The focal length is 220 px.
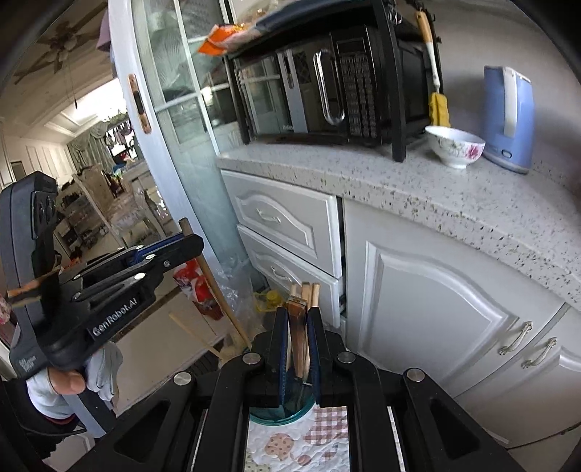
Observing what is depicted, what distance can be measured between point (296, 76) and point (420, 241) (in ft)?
2.717

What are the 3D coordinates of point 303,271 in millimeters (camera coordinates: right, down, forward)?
(28, 35, 605)

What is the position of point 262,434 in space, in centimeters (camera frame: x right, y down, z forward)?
(-5.1, 29.4, 28.6)

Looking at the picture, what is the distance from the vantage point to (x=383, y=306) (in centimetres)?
48.4

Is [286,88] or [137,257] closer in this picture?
[137,257]

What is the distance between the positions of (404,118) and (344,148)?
0.171 m

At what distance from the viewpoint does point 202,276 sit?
1047 millimetres

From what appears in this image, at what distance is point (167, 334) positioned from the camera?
1.108 m

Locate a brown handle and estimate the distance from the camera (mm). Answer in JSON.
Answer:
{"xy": [299, 338], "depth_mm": 123}

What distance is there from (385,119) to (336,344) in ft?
1.269

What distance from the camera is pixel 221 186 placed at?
0.756 m

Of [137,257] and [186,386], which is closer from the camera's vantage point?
[186,386]

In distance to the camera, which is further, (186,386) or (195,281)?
(195,281)

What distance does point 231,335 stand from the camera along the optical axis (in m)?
0.921

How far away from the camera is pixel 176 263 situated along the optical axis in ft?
0.507

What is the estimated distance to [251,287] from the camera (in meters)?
0.727

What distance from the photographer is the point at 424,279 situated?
0.346 metres

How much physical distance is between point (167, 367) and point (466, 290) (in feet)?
4.180
